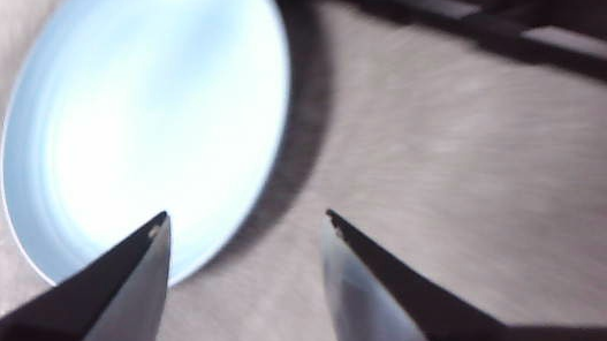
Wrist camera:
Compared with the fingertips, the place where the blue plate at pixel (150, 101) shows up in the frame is higher.
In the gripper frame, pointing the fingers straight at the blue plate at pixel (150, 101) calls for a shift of 6 cm to the left and 3 cm down.
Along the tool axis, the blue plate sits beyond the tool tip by 19 cm.
